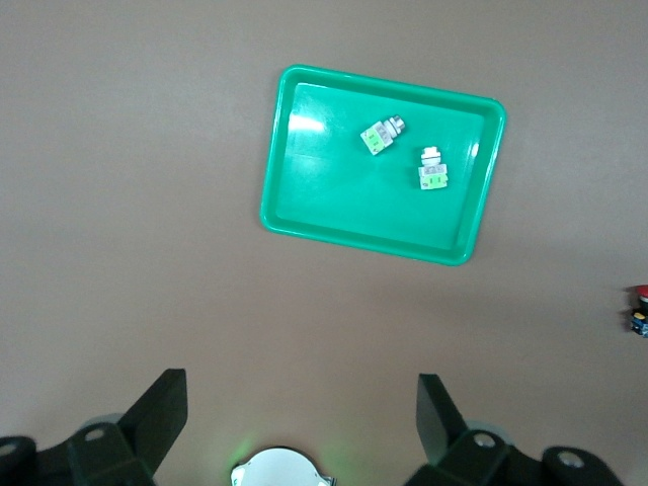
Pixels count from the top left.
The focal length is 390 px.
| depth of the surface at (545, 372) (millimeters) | 670 |
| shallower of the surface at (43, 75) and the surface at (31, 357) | surface at (43, 75) |
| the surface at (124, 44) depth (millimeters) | 596 |
